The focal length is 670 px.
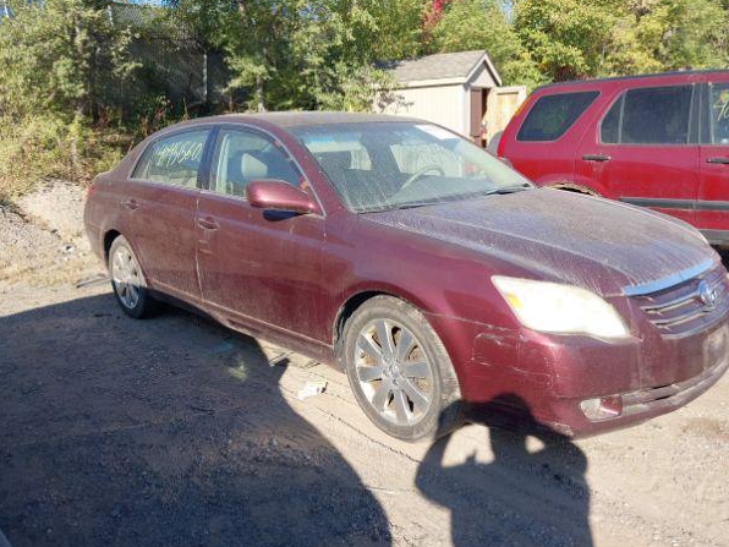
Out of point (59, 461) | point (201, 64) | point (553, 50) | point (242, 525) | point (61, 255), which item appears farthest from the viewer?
point (553, 50)

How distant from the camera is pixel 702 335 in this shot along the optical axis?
3178 mm

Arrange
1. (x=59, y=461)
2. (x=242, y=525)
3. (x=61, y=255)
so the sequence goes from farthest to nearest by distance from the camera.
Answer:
(x=61, y=255) → (x=59, y=461) → (x=242, y=525)

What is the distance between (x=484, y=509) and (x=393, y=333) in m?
0.98

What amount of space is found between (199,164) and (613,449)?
3277 mm

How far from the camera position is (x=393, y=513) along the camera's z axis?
2.97m

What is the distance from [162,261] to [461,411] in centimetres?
287

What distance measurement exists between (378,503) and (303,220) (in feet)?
5.36

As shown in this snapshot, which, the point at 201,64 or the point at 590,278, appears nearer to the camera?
the point at 590,278

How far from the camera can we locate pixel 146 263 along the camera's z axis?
5.36 metres

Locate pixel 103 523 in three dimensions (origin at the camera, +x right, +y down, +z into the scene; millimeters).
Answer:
(-1145, 1094, 2952)

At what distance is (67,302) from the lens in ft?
21.2

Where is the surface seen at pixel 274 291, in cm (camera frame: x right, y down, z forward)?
(-55, 11, 409)

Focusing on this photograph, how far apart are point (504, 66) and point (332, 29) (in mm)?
9030

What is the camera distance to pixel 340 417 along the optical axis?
12.7ft

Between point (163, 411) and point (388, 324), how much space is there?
1.53 metres

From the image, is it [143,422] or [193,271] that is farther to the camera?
[193,271]

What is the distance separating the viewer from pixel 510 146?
24.0ft

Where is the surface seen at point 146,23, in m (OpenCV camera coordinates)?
(-4.91, -5.61, 15.24)

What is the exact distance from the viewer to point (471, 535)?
2.82 m

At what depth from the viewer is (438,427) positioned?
10.8ft

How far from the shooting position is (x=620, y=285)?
9.90 feet

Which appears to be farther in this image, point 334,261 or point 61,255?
point 61,255
